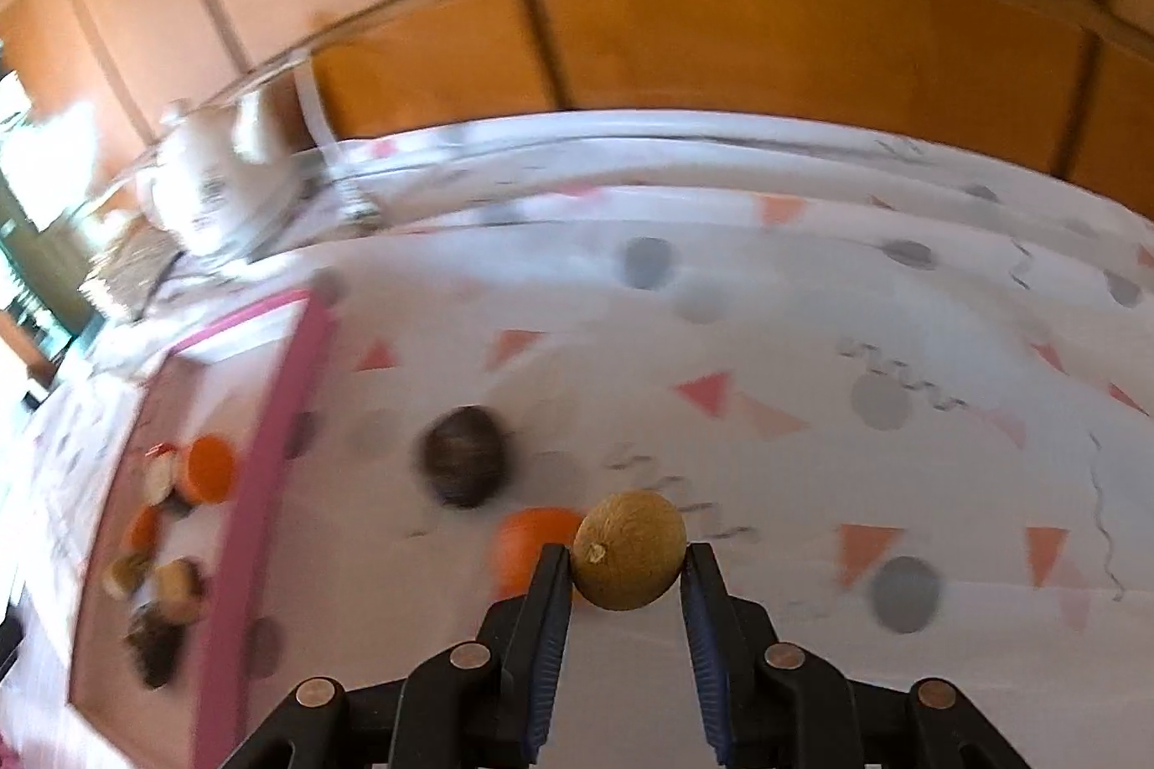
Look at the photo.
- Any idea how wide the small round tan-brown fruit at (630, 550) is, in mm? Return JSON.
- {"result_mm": 26}
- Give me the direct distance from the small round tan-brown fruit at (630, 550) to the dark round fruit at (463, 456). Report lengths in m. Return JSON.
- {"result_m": 0.114}
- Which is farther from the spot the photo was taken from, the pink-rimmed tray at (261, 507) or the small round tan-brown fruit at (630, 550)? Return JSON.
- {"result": "pink-rimmed tray"}
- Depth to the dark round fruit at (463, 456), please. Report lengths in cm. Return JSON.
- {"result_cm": 20.0}
